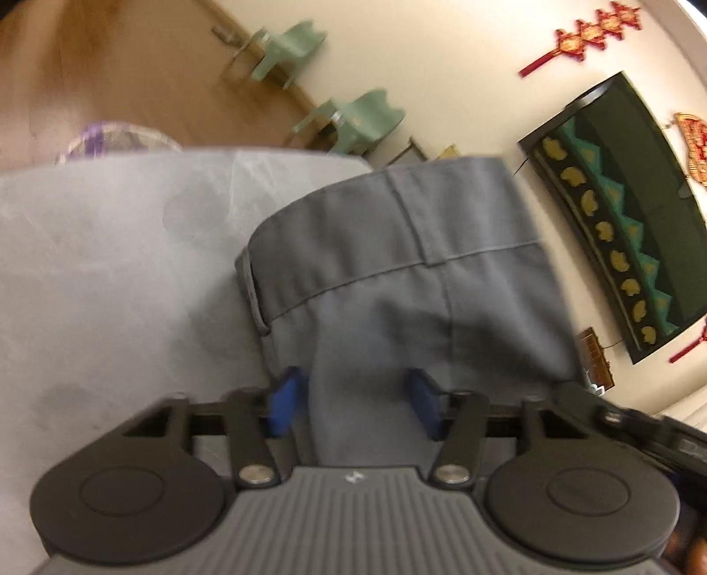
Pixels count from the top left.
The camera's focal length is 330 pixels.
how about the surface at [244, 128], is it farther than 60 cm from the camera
yep
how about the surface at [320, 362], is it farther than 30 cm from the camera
nope
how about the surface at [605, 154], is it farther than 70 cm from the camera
yep
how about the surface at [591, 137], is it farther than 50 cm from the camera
yep
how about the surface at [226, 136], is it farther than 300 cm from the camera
nope
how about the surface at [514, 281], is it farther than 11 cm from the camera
yep
